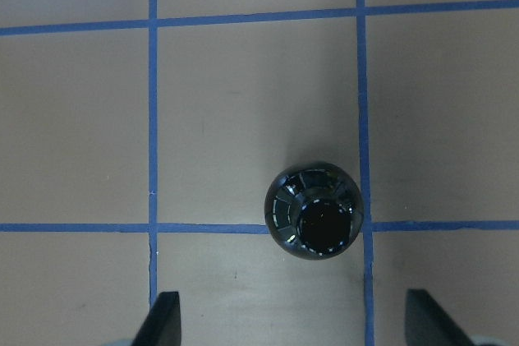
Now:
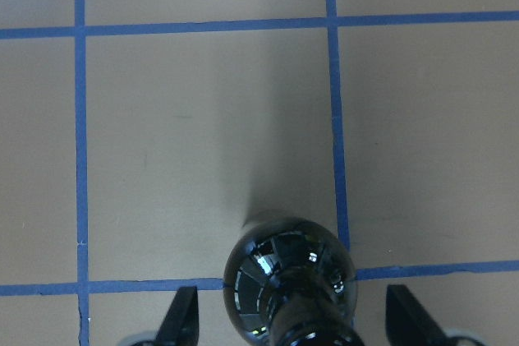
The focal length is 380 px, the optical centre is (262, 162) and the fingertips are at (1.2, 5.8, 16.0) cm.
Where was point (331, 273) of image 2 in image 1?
[343, 200]
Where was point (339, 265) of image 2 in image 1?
[351, 198]
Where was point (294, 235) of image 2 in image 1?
[318, 171]
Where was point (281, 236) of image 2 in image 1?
[307, 171]
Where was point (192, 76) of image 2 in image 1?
[242, 59]
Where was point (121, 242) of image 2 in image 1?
[183, 192]
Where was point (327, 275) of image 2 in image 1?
[340, 199]
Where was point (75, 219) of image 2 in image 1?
[147, 173]
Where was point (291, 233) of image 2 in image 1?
[316, 170]
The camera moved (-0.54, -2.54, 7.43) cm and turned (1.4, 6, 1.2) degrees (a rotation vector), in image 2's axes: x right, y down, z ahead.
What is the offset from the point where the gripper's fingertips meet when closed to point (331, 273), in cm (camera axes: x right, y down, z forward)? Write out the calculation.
Same point in image 1: (343, 200)
Lens distortion: small
With the camera's turn undone = (343, 200) rotated by (-1.4, -6, -1.2) degrees = (303, 207)
Parallax in y = 207 - 273 = -66 px
Pixels from centre = 207 - 162 = 45 px
Depth = (focal length * move down - pixels from centre * move ahead) / parallax = (380 * (-2.54) - 45 * 7.43) / (-66) = (-965.2 - 334.35) / (-66) = -1299.55 / (-66) = 19.7 cm
Right of the camera = (x - centre x) * depth / focal length = (331 - 262) * 19.7 / 380 = 3.6 cm
Down from the camera = (y - centre y) * depth / focal length = (273 - 162) * 19.7 / 380 = 5.8 cm
From the fingertips = (right, down, depth) - fingertips = (3.6, 5.8, 19.7) - (1.2, 5.8, 16.0) = (2.4, 0.0, 3.7) cm
Would closing now pinch that exact spot? no
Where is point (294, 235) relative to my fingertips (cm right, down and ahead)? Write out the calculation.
Same point in image 1: (318, 171)
Lens distortion: small
With the camera's turn undone = (318, 171) rotated by (-1.4, -6, -1.2) degrees = (278, 179)
Parallax in y = 179 - 235 = -56 px
Pixels from centre = 179 - 162 = 17 px
Depth = (focal length * move down - pixels from centre * move ahead) / parallax = (380 * (-2.54) - 17 * 7.43) / (-56) = (-965.2 - 126.31) / (-56) = -1091.51 / (-56) = 19.5 cm
Right of the camera = (x - centre x) * depth / focal length = (294 - 262) * 19.5 / 380 = 1.6 cm
Down from the camera = (y - centre y) * depth / focal length = (235 - 162) * 19.5 / 380 = 3.7 cm
From the fingertips = (right, down, depth) - fingertips = (1.6, 3.7, 19.5) - (1.2, 5.8, 16.0) = (0.4, -2.1, 3.5) cm
Would closing now pinch that exact spot? no
